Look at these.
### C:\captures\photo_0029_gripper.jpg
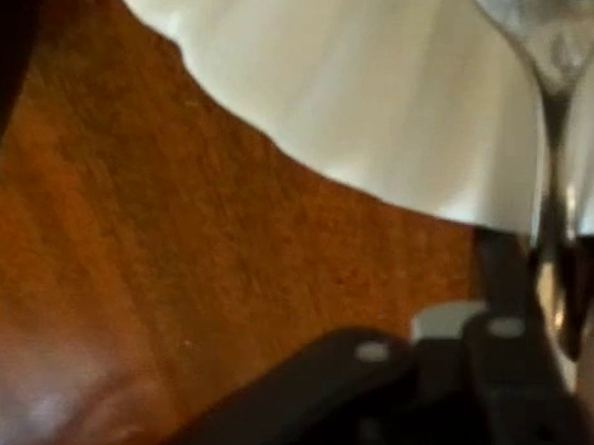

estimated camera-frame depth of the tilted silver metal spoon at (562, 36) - 14.1 cm
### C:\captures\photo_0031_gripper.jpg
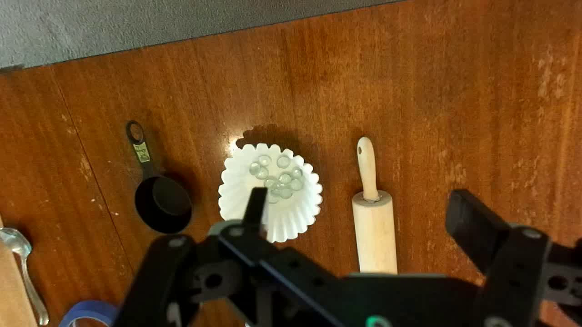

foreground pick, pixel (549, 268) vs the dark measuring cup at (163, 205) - Pixel (549, 268)
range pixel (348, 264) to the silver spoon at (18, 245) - 52.9 cm
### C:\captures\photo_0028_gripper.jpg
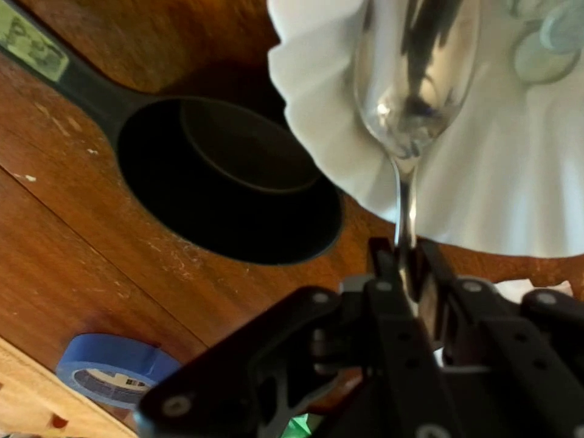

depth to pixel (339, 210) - 18.0 cm
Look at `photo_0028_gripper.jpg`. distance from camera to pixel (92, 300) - 35.0 cm
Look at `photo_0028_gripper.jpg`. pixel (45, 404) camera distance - 56.3 cm
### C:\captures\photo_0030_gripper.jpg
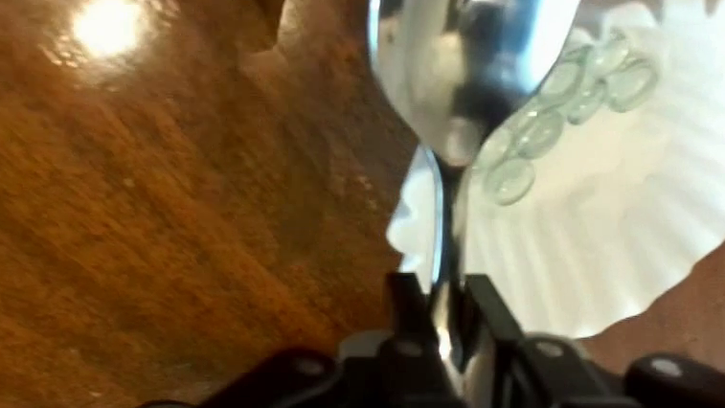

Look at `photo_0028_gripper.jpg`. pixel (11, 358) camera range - 46.7 cm
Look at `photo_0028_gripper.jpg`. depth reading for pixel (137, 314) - 35.7 cm
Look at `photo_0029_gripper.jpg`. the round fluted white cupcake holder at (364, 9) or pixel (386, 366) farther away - The round fluted white cupcake holder at (364, 9)
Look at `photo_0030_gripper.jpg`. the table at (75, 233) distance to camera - 22.5 cm
